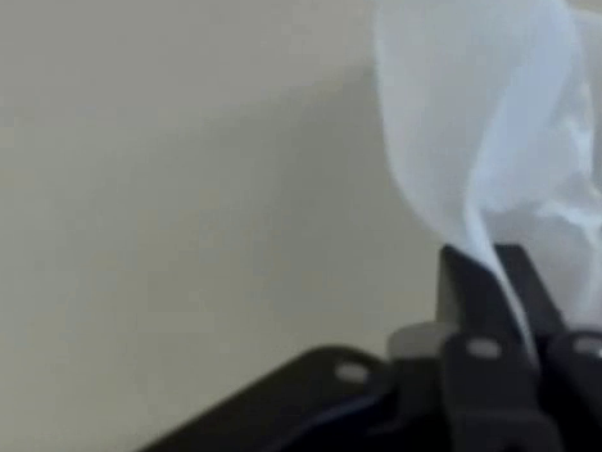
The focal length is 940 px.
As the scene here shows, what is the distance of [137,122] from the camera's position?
20.0 centimetres

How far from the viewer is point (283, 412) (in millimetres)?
111

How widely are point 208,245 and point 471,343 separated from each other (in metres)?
0.093

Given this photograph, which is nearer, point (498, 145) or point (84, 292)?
point (498, 145)

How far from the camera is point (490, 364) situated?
123 millimetres

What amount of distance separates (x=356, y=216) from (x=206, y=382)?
0.056 metres

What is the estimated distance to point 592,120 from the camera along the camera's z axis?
7.09 inches

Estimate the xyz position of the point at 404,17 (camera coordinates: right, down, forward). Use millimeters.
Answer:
(20, -39, 176)

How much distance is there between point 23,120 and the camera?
8.03 inches

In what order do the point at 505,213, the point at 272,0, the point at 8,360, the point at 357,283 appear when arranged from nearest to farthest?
the point at 505,213
the point at 272,0
the point at 357,283
the point at 8,360

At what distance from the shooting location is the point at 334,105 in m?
0.192

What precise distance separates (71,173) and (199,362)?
5.3cm

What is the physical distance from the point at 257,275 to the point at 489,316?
8.1 centimetres

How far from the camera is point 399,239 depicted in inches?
7.96

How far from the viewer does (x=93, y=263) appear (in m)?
0.216

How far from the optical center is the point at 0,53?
0.199 metres

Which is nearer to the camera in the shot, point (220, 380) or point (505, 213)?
point (505, 213)

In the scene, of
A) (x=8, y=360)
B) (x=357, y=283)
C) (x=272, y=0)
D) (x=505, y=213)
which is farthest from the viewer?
(x=8, y=360)

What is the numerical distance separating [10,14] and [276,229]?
0.071 m

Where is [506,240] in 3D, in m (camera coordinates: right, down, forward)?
(0.035, 0.002, 0.162)

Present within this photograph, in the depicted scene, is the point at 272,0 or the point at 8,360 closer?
the point at 272,0

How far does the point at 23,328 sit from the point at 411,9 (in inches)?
4.70

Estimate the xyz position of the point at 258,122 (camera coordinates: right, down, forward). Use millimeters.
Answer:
(-9, -22, 196)
